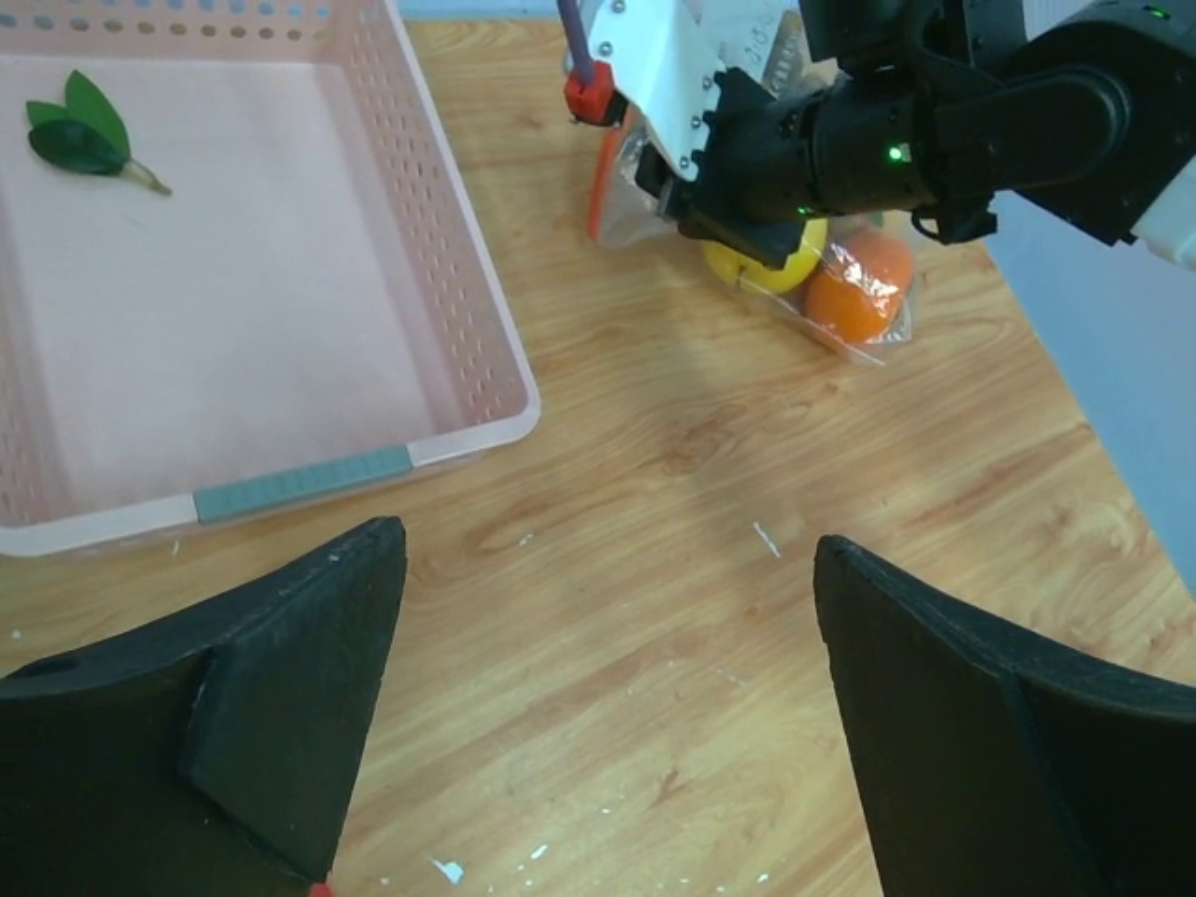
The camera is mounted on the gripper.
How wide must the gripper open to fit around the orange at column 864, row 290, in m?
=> 0.063 m
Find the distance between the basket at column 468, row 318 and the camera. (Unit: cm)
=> 37.0 cm
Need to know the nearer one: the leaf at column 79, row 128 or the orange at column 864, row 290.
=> The leaf
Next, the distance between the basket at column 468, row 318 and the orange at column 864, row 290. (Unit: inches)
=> 10.2 in
